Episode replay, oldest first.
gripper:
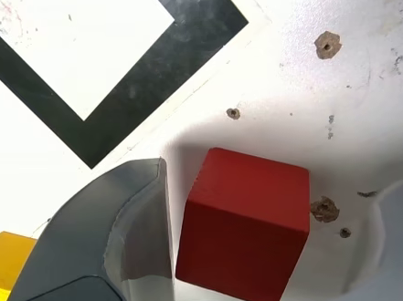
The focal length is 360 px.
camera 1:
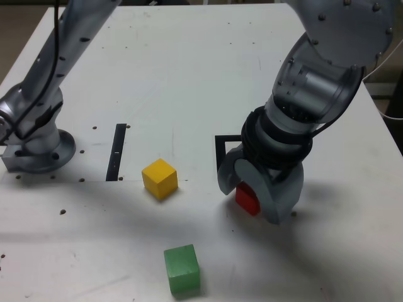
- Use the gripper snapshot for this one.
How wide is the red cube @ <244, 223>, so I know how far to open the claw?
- Looks like 0.04 m.
